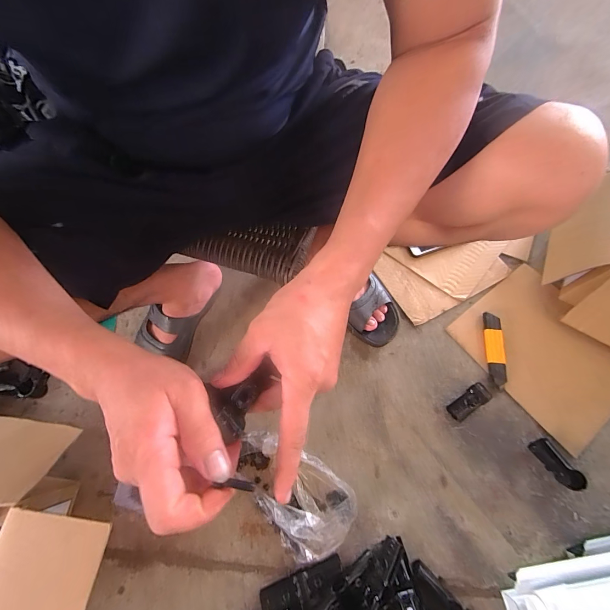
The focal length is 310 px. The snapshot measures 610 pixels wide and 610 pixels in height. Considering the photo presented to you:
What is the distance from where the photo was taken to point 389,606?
443 millimetres

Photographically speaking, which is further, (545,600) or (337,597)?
(337,597)

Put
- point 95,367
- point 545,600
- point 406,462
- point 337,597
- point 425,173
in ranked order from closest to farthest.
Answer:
point 95,367 < point 425,173 < point 545,600 < point 337,597 < point 406,462

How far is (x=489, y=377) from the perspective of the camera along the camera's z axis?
0.593 meters

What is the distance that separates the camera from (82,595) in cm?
38.5

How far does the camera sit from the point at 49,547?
39.5 centimetres

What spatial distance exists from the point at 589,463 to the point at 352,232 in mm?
653

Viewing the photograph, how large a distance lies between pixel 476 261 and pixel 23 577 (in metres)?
0.914

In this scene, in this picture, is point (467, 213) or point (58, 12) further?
point (467, 213)

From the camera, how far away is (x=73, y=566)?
0.391 meters

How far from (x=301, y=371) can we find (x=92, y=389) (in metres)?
0.168

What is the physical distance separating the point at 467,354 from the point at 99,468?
0.729 m

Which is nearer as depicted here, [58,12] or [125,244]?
[58,12]

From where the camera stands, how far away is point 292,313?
0.244 m

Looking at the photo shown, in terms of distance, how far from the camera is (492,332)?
62.1 centimetres

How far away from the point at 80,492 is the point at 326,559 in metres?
0.433

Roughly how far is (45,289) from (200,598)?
1.765 feet

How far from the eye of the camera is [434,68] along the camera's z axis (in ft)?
0.836

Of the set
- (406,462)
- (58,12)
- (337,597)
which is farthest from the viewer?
(406,462)

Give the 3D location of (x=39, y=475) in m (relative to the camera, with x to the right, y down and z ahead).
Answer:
(-0.394, 0.254, 0.456)

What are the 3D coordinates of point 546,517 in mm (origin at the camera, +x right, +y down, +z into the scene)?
(410, 362, 522)

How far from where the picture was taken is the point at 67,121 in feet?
1.058

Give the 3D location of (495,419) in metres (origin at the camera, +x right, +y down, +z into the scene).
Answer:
(0.356, 0.214, 0.572)
